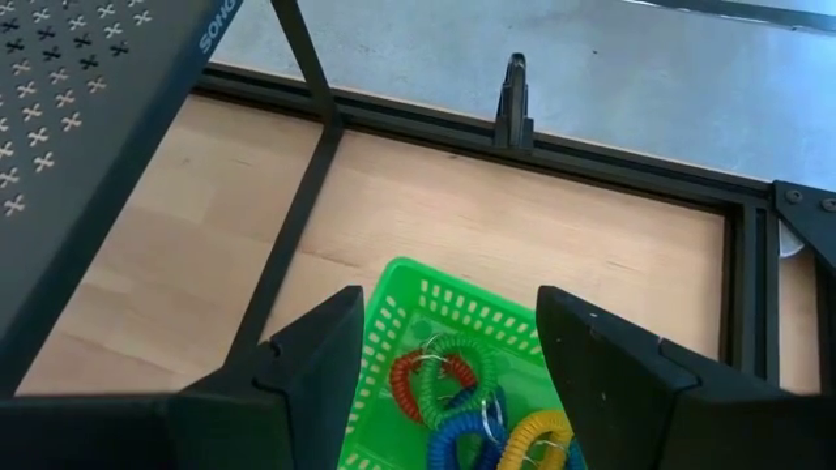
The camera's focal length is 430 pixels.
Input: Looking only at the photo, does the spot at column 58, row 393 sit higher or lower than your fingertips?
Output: Lower.
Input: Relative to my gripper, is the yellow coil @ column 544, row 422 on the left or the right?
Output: Right.
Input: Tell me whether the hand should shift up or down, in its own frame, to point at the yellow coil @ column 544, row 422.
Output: Down.
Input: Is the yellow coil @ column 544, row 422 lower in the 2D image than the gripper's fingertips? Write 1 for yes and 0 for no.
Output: 1.
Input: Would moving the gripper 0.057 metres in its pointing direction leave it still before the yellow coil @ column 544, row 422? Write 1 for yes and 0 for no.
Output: 1
